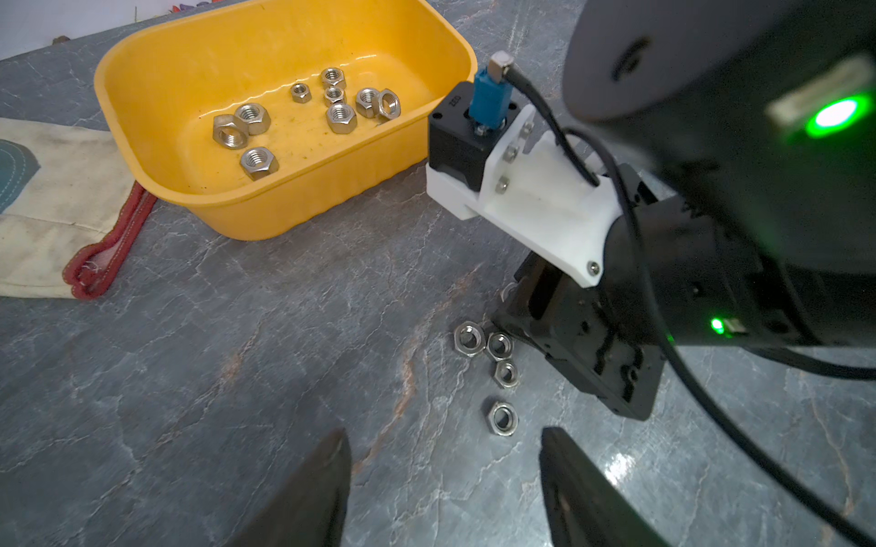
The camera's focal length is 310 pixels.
Estimate the distance from the fingertips to the yellow box at (284, 203). Use centimetres.
The yellow box at (284, 203) is 17.4 centimetres away.
